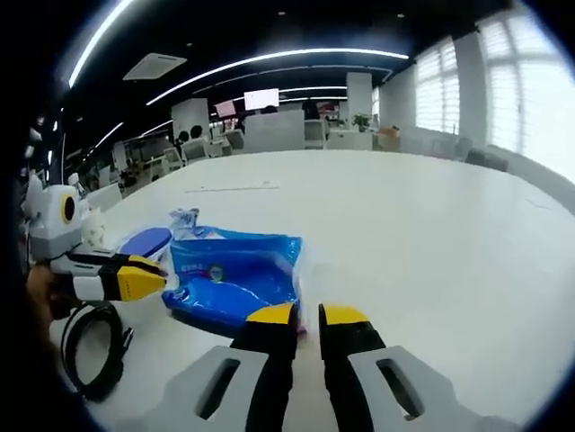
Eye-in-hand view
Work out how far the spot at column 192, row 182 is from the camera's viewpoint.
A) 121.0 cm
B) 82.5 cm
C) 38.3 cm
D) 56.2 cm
D
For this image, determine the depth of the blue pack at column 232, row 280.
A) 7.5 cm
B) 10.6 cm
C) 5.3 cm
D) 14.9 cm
D
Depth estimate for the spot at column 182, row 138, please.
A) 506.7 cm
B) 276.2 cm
B
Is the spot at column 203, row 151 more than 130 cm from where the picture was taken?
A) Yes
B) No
A
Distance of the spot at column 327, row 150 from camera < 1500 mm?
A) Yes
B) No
A
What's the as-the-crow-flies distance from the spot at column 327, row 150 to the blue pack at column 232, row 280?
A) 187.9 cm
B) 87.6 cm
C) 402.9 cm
B
